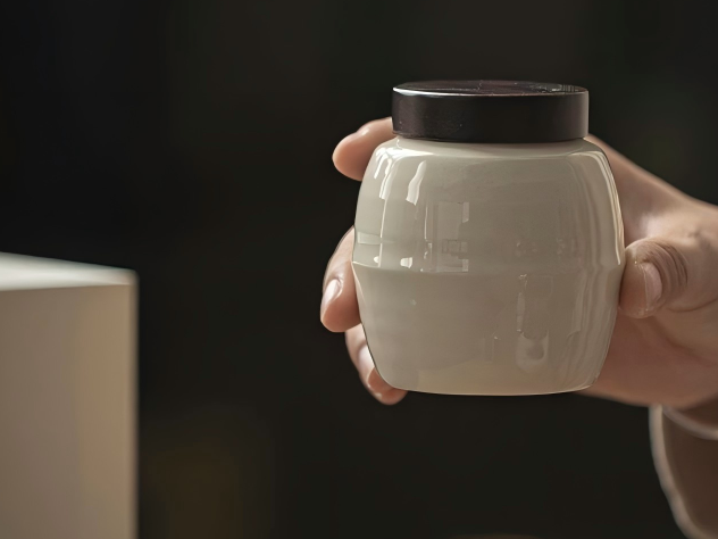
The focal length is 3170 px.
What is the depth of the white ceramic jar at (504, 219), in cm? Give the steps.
Endpoints: (488, 81), (488, 396)
Physical size ≈ 8.2 cm
Size in pixels = 396 - 81 = 315 px
Depth = focal length × physical size / size in pixels = 3170 × 8.2 / 315 = 82.5 cm
